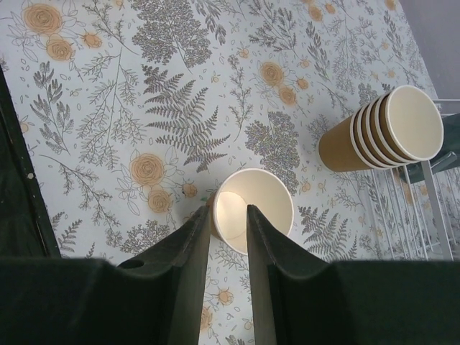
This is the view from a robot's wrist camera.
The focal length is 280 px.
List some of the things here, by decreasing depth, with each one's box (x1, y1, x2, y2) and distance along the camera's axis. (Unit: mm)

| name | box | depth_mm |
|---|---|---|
| metal wire rack | [364, 152, 460, 260] | 490 |
| brown paper cup | [318, 113, 372, 172] | 382 |
| brown paper cup | [354, 102, 394, 169] | 335 |
| brown paper cup | [206, 168, 294, 255] | 326 |
| brown paper cup | [362, 97, 404, 167] | 323 |
| brown paper cup | [379, 86, 443, 161] | 313 |
| brown paper cup | [370, 94, 416, 164] | 312 |
| black fabric bag | [0, 69, 60, 257] | 291 |

